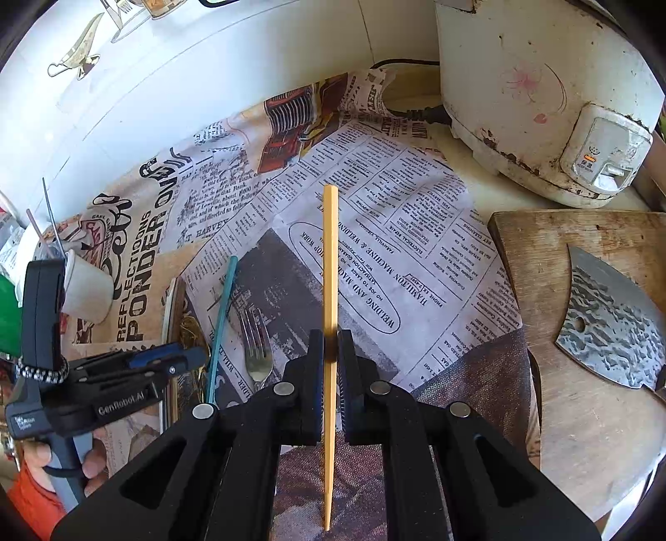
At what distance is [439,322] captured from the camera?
0.550ft

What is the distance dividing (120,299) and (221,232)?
195 mm

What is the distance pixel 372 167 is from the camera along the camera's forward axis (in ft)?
0.79

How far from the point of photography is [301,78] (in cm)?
25.8

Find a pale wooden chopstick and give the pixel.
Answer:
(330, 258)

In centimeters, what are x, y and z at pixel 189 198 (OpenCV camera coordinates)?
(-18.8, -10.5, 30.9)

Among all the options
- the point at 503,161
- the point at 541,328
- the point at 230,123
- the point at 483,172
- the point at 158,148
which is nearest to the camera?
the point at 541,328

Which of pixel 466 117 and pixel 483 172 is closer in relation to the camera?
pixel 466 117

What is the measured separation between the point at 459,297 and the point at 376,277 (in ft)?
0.21

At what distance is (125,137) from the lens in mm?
264

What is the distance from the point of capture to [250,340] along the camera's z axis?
199mm

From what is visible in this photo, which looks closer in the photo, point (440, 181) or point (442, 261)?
point (442, 261)

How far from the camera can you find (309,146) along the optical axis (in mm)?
280

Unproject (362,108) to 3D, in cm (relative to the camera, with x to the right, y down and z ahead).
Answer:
(4.2, -19.1, 25.0)

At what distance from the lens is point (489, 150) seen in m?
0.17

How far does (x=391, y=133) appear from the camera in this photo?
257 mm

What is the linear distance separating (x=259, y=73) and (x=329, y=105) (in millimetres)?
103

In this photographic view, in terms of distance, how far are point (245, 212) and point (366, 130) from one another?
169mm
